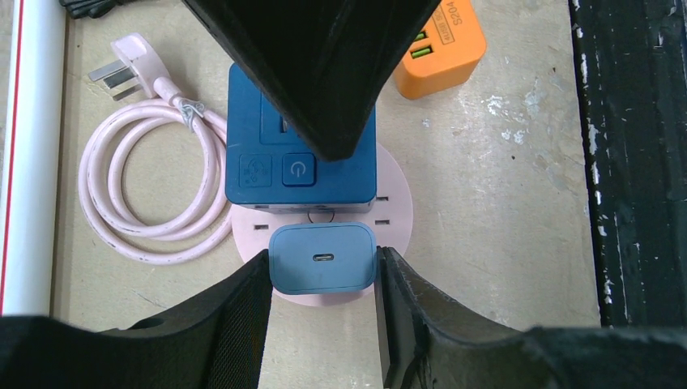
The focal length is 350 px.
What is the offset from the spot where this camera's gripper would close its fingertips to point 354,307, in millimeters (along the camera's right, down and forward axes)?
(11, 43, 64)

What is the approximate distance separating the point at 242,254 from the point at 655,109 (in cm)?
26.8

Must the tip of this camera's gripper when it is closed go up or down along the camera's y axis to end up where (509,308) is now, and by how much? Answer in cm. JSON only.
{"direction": "down", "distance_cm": 4.2}

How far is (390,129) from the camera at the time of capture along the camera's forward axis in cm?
22.3

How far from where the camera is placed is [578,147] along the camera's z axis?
21.6 centimetres

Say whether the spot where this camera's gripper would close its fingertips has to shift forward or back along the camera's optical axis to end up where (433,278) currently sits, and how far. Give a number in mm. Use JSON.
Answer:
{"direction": "forward", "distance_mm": 64}

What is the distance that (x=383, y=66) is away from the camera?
9.6 centimetres

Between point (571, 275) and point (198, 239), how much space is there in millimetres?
232

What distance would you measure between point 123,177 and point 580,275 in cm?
29.5

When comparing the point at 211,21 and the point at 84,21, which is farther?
the point at 84,21

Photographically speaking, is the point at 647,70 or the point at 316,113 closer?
the point at 316,113

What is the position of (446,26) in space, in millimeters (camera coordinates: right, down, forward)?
(55, -97, 196)

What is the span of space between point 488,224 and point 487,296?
4.3cm

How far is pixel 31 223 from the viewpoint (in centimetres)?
20.6

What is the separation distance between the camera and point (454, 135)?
0.723 ft

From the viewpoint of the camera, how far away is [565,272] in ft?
0.68

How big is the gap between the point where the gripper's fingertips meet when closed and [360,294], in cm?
7.4

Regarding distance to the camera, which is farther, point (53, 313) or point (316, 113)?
point (53, 313)

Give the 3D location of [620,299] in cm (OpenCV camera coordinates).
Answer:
(16.0, 6.0, 20.3)

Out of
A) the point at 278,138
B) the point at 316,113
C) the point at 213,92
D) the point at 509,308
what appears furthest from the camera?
the point at 213,92

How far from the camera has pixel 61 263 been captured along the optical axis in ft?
0.73

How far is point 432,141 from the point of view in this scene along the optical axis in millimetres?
221

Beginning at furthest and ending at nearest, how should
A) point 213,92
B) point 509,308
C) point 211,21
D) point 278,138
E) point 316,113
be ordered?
point 213,92 → point 509,308 → point 278,138 → point 316,113 → point 211,21

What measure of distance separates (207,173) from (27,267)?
117 millimetres

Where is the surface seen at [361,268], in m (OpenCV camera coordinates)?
(0.005, 0.028, 0.135)

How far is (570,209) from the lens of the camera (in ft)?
0.70

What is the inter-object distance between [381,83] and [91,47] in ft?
0.80
